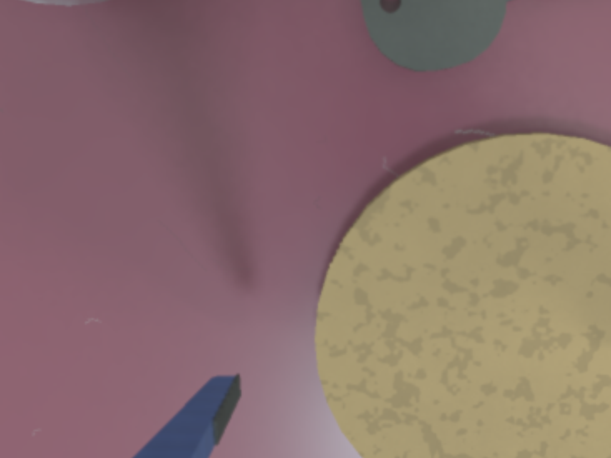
The scene depth at the coaster at 520,323 is 110 millimetres.
From the spot at pixel 563,252 to the coaster at 520,323 it is 18 millimetres.
The estimated depth of the spot at pixel 568,85 from the camera is 101 millimetres.
